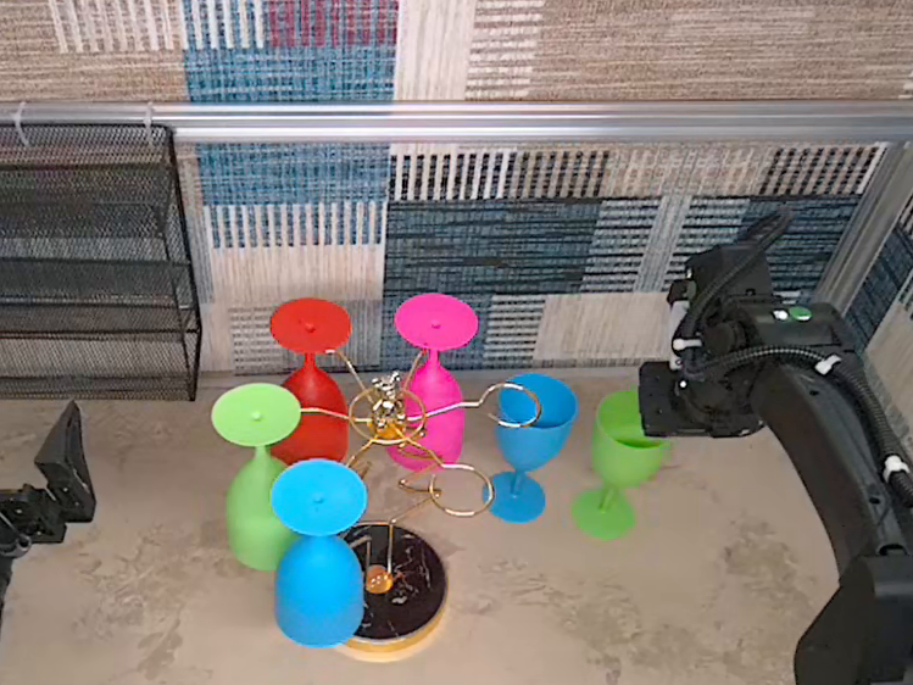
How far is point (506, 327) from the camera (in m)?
1.217
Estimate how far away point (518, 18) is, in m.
0.898
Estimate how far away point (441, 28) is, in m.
0.905
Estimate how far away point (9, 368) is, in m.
1.240
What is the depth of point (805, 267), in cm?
114.4
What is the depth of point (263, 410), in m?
0.788
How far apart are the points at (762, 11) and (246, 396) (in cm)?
63.1
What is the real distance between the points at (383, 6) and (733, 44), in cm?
35.3
